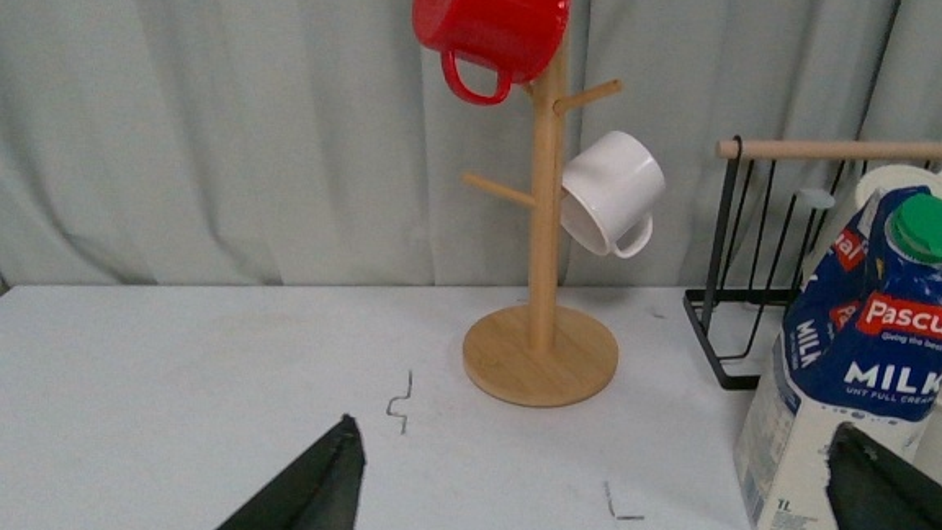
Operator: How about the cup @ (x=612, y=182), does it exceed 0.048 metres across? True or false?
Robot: True.
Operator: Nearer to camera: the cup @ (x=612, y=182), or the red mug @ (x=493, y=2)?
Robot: That's the red mug.
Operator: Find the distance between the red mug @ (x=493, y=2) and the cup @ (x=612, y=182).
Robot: 15.7 centimetres or so.
